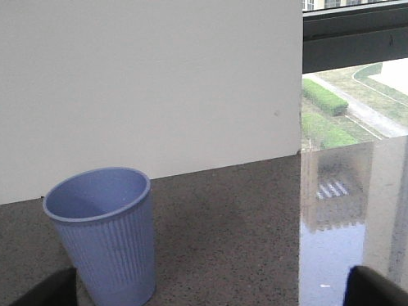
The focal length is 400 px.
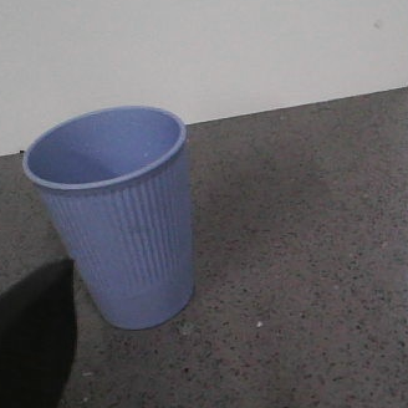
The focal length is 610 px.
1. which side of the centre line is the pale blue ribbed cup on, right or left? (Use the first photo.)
left
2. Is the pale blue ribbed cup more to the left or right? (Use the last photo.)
left
